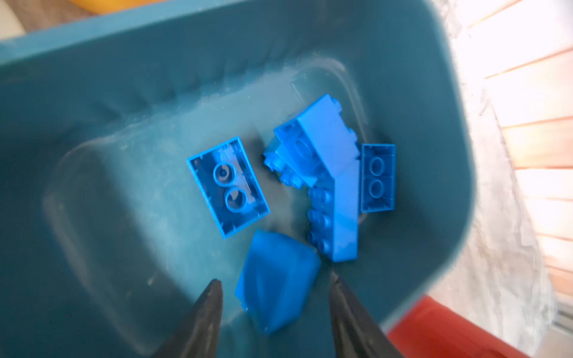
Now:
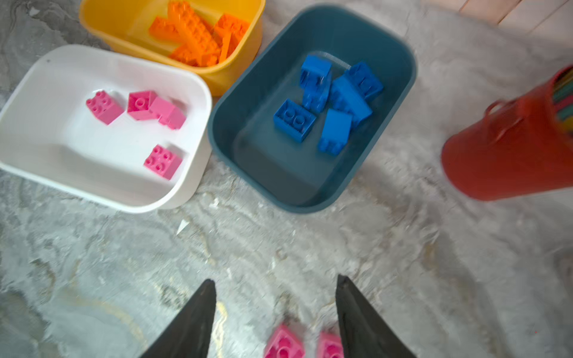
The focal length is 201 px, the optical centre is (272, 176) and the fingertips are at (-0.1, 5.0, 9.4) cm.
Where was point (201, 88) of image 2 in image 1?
out of view
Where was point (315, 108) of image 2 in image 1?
[283, 180]
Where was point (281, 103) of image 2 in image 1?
[222, 136]
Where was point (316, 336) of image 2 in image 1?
out of view
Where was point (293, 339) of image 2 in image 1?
out of view
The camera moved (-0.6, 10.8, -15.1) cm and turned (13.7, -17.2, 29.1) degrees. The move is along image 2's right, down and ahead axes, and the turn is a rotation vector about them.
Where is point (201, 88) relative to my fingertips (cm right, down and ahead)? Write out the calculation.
In image 1: out of view, so can't triangulate
Depth: about 23.5 cm
Right of the camera: about -8.3 cm
Down from the camera: about -9.7 cm
From the fingertips = (right, down, depth) - fingertips = (-8.3, -9.7, 23.5) - (-0.1, 5.0, 9.4) = (-8.2, -14.7, 14.1) cm
Would closing now pinch that exact spot? no
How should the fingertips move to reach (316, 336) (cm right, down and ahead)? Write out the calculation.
In image 1: out of view, so can't triangulate
Depth: about 22.3 cm
Right of the camera: about 5.0 cm
Down from the camera: about 16.8 cm
From the fingertips = (right, down, depth) - fingertips = (5.0, 16.8, 22.3) - (-0.1, 5.0, 9.4) = (5.1, 11.8, 12.9) cm
Would closing now pinch that exact spot? no
